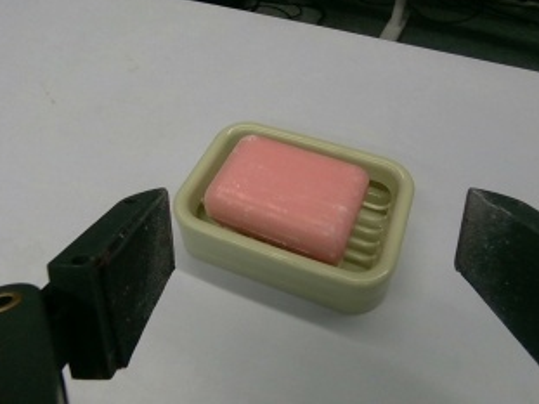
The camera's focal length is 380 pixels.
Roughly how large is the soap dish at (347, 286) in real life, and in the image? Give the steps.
Physical size ~ 12.0 cm
Opposite edges: (192, 172), (398, 247)
Size in the image = sqrt((398 - 192)**2 + (247 - 172)**2) = 219 px
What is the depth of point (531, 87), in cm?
30.6
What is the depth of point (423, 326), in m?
0.19
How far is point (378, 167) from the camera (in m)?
0.22
